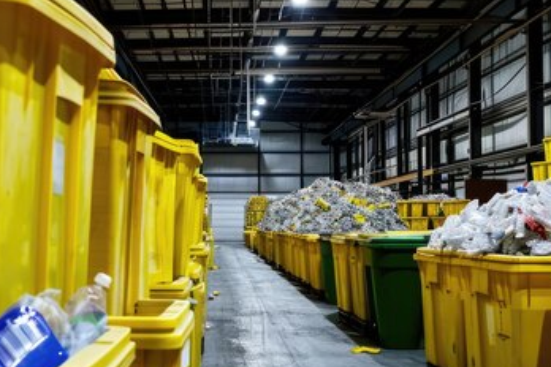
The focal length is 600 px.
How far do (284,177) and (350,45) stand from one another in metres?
11.8

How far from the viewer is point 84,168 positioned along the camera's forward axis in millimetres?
1453

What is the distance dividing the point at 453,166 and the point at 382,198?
2.48 meters

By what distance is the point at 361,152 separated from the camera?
21.7 m

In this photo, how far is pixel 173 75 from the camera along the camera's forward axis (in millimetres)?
16328

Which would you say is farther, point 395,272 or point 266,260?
point 266,260

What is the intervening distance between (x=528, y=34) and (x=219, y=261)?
9364mm

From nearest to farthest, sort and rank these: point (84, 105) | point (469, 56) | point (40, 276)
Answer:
point (40, 276)
point (84, 105)
point (469, 56)

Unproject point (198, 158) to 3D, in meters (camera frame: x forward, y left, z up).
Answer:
(4.61, 0.60, 0.19)

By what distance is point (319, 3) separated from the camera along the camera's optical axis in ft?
40.2

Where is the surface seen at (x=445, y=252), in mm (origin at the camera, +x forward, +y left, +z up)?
(3967, -1082, -447)

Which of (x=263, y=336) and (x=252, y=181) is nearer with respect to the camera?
(x=263, y=336)

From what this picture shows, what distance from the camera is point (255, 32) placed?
1203 centimetres

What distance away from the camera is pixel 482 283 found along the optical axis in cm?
354

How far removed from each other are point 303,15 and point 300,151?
14.1 meters

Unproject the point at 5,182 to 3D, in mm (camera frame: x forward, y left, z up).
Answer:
(1073, 506, 2)

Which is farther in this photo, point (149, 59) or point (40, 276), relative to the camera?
point (149, 59)

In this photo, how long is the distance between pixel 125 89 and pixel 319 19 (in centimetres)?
969

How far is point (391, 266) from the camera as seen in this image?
5420 millimetres

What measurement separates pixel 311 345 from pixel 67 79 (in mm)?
5000

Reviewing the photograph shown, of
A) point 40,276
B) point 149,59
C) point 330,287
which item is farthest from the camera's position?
point 149,59

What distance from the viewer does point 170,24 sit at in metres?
10.9

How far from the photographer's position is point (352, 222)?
378 inches
